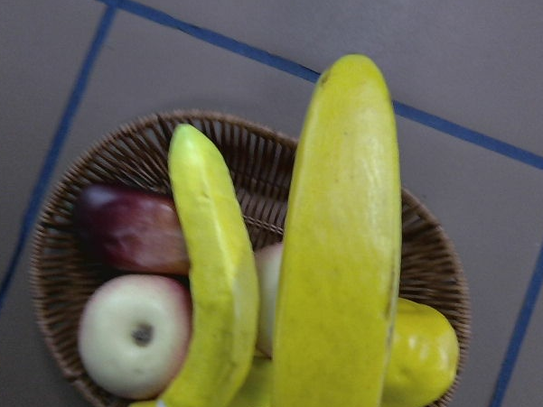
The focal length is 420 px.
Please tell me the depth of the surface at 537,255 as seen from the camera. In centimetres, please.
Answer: About 34.0 centimetres
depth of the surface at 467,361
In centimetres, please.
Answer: About 33.6 centimetres
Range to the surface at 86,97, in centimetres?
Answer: About 34.1 centimetres
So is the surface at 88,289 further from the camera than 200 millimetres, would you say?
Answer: Yep
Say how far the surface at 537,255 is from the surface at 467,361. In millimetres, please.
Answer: About 104 millimetres
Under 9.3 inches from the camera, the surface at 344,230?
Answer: Yep
